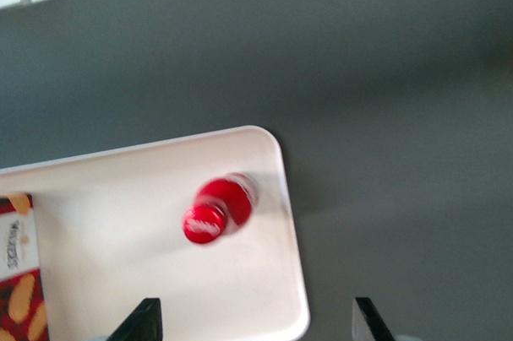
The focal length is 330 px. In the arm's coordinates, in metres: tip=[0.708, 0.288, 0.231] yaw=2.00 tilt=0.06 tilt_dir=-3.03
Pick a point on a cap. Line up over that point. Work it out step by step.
Cap: pixel (205, 220)
Going straight down, the gripper lands at: (264, 221)
Gap right in the image ≈ -0.033 m
Gap up in the image ≈ 0.032 m
Image right, in the arm's axes = (cos(yaw), sin(yaw)) = (cos(2.00), sin(2.00)) = (-0.416, 0.909)
Image up, in the arm's axes = (-sin(yaw), cos(yaw)) = (-0.909, -0.416)
Move = gap right × image right + gap up × image up = -0.033 × (-0.416, 0.909) + 0.032 × (-0.909, -0.416) = (-0.015, -0.043) m
Goal = tip + move = (0.708, 0.288) + (-0.015, -0.043) = (0.693, 0.245) m
Length of the move = √((-0.015)² + (-0.043)²) = 0.046 m
Already lined up (within 0.02 m)? 0.046 ≥ 0.02, so no
